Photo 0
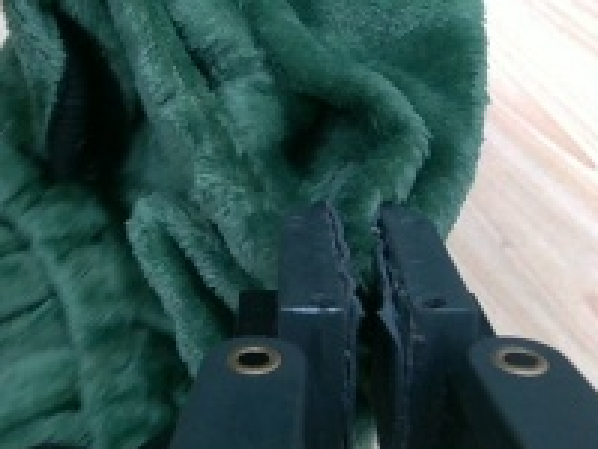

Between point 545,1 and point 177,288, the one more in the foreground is point 177,288.
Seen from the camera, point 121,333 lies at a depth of 0.173 metres.
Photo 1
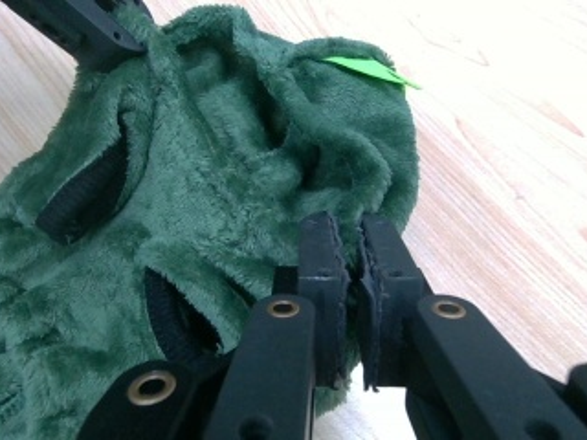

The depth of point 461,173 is 0.218 metres.
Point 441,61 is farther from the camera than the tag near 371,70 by 0.111 metres.
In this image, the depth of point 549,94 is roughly 0.241 metres.
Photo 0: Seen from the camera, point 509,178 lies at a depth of 0.267 metres.
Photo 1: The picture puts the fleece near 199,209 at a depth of 0.125 metres.
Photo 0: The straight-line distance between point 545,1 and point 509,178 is 0.119 metres.
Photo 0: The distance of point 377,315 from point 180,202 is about 0.057 metres.
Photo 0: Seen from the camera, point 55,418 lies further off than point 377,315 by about 0.082 metres.
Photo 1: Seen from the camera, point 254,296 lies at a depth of 0.104 metres.
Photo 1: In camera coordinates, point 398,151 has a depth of 0.133 metres.
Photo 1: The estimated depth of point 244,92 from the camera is 0.153 metres.
